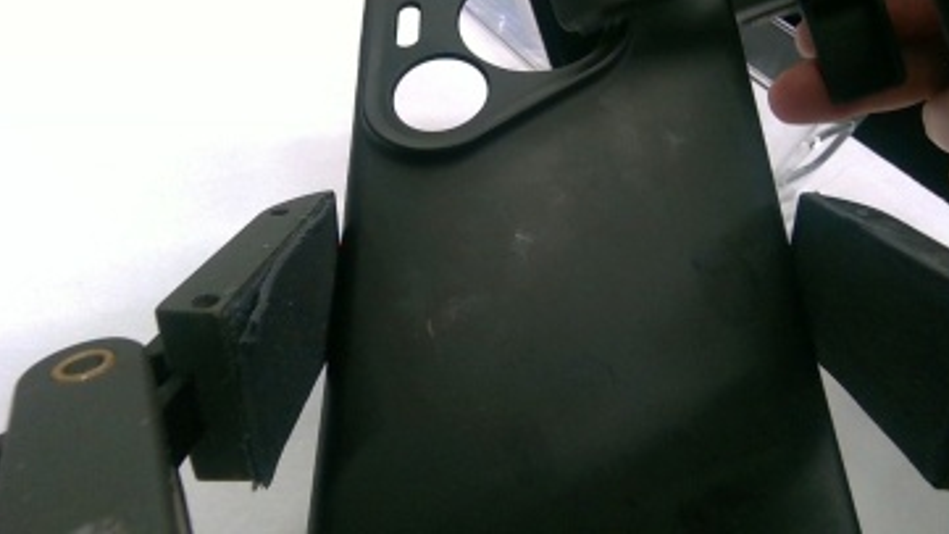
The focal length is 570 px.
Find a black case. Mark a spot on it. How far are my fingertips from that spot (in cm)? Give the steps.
Where the fingertips would meet: pixel (555, 228), depth: about 11.2 cm
Black case: pixel (577, 388), depth: about 8.5 cm
Ahead = object depth - fingertip depth = 8.5 - 11.2 = -2.7 cm
Right of the fingertips: about 0.1 cm
Down from the fingertips: about 2.3 cm
Straight-line distance = sqrt(ahead^2 + right^2 + down^2) = sqrt((-2.7)^2 + 0.1^2 + 2.3^2) = 3.5 cm
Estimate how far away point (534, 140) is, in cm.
9.8
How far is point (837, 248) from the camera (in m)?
0.08
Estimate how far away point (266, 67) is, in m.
0.26
